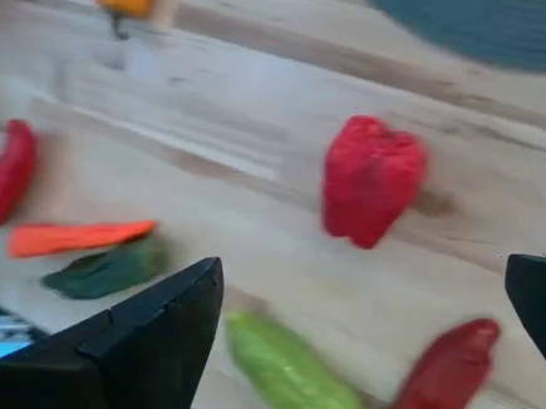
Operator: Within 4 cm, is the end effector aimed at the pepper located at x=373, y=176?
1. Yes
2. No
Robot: 1
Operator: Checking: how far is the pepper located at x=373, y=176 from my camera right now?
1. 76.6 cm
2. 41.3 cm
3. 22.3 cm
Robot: 3
